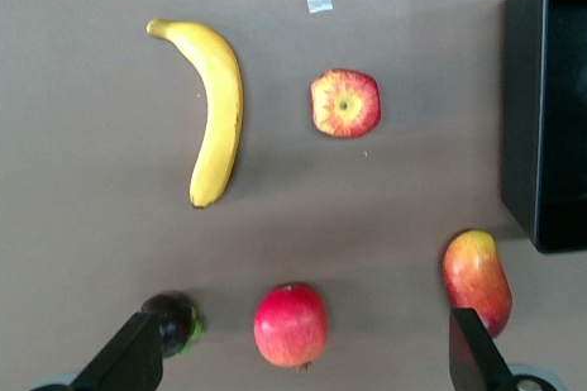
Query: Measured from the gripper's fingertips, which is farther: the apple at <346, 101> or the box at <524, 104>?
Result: the box
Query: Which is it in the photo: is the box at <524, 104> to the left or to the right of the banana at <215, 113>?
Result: right
